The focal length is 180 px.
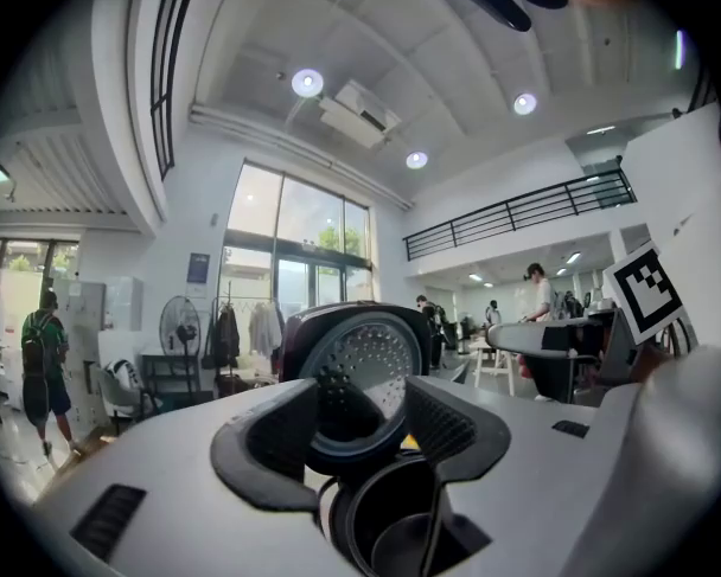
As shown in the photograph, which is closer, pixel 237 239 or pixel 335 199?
pixel 237 239

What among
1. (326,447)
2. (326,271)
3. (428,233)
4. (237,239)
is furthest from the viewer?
(428,233)

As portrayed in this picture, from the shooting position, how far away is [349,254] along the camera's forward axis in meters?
4.38

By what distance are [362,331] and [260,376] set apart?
2.80m

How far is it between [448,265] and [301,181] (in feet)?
13.60

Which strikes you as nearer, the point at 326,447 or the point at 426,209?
the point at 326,447

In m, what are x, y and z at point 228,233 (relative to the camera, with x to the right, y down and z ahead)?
(-2.245, -0.936, 2.604)

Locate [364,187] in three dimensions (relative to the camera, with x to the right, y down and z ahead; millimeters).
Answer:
(109, -2738, 4520)

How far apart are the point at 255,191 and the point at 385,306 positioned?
3964mm

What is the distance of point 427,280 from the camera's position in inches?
232.18

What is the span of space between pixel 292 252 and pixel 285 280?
574mm

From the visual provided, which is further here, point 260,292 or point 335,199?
point 335,199

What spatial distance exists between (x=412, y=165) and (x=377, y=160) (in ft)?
4.15

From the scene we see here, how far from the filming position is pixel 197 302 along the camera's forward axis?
203.9 centimetres

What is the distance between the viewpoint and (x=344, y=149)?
13.667ft

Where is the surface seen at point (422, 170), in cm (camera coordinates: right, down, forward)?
(195.3, -376.3, 494.0)

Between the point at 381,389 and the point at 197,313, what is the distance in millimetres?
2919

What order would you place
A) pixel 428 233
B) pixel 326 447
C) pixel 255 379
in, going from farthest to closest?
pixel 428 233 → pixel 255 379 → pixel 326 447

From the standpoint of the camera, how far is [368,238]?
192.80 inches

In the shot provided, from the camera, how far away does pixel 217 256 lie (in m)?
2.32

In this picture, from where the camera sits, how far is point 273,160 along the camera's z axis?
311.2 cm

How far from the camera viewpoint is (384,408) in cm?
26.1

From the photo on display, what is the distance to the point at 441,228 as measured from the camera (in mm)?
4598
